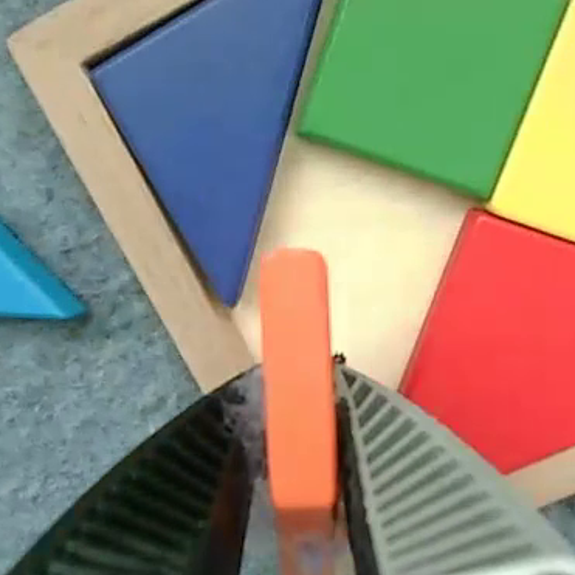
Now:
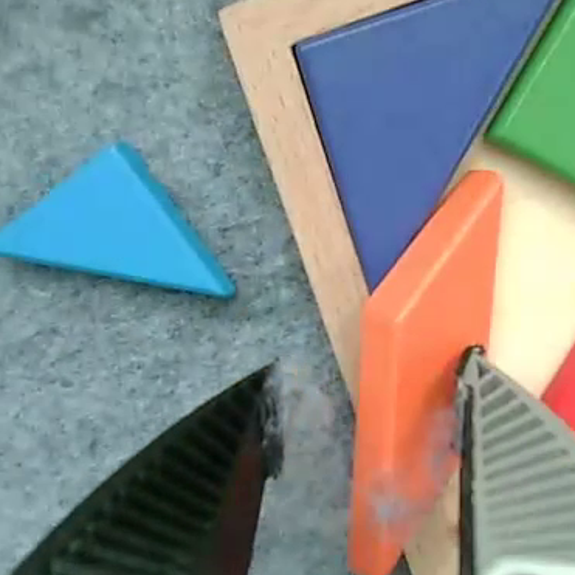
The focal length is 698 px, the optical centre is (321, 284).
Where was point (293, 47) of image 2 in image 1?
[84, 64]
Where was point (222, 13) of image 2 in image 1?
[10, 40]
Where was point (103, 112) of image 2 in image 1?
out of view
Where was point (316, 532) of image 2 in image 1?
hidden
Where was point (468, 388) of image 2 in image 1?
moved
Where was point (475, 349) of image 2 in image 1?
moved
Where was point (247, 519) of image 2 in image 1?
on the gripper
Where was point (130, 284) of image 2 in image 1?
out of view
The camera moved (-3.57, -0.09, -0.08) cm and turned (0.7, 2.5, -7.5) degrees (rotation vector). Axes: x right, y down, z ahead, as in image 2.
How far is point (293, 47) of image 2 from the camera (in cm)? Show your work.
In image 1: (84, 64)
Lens distortion: small
Corrected for the turn = (84, 64) rotated by (-0.7, -2.5, 7.5) degrees = (81, 39)
Disparity in x = 81 − 293 = -212 px
Pixels from centre = 81 − 321 = -240 px
Depth = (focal length × move right − pixels from centre × move ahead) / disparity = (698 × (-3.57) − (-240) × (-0.08)) / (-212) = (-2491.86 − 19.2) / (-212) = -2511.06 / (-212) = 11.8 cm
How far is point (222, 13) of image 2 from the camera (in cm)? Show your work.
In image 1: (10, 40)
Lens distortion: small
Corrected for the turn = (10, 40) rotated by (-0.7, -2.5, 7.5) degrees = (9, 4)
Disparity in x = 9 − 222 = -213 px
Pixels from centre = 9 − 321 = -312 px
Depth = (focal length × move right − pixels from centre × move ahead) / disparity = (698 × (-3.57) − (-312) × (-0.08)) / (-213) = (-2491.86 − 24.96) / (-213) = -2516.82 / (-213) = 11.8 cm
